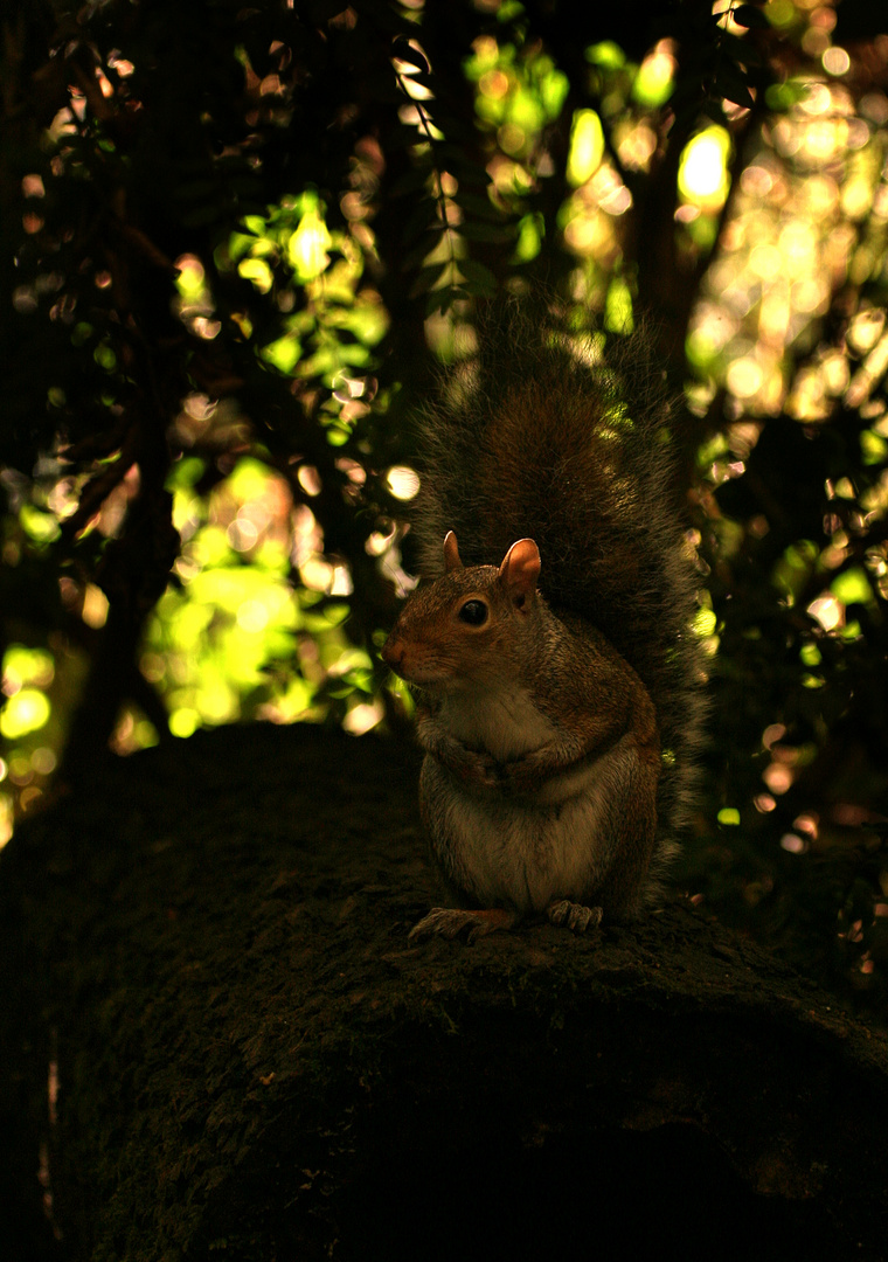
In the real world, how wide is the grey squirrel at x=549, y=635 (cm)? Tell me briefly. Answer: Measured across, the grey squirrel at x=549, y=635 comes to 12 centimetres.
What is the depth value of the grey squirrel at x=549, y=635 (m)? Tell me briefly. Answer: The camera is separated from the grey squirrel at x=549, y=635 by 0.70 metres.
